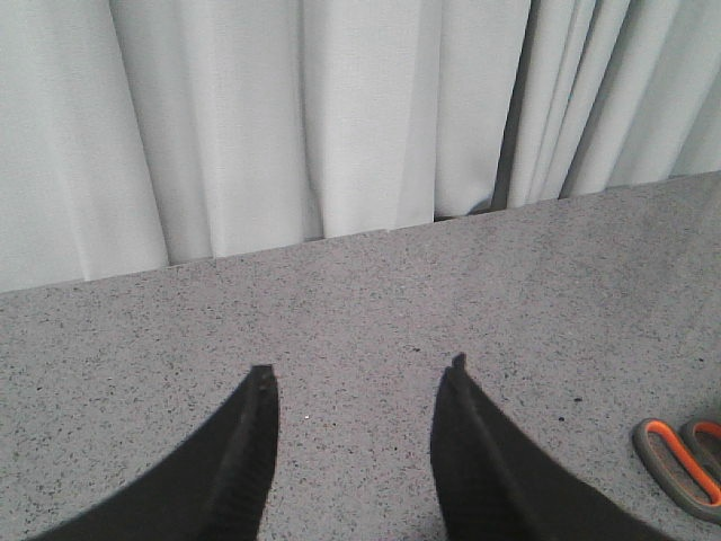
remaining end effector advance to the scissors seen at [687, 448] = 0.224 meters
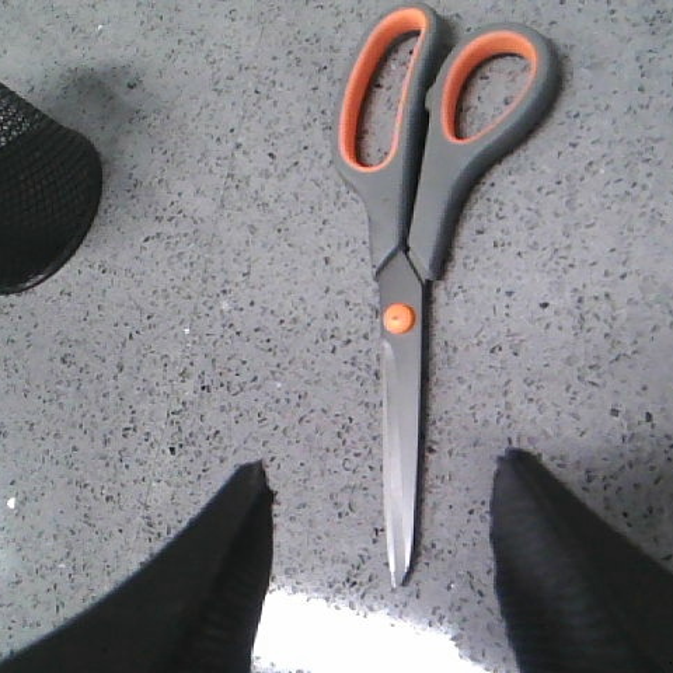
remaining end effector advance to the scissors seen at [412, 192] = 0.138 meters
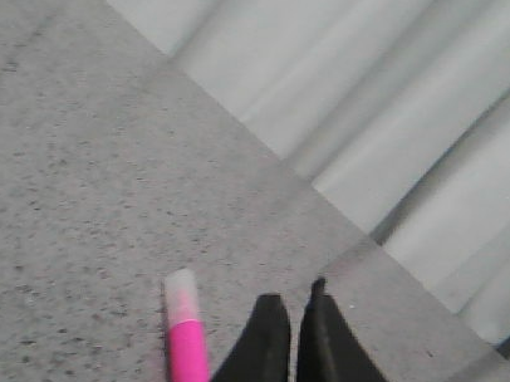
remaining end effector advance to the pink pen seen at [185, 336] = 0.139 meters
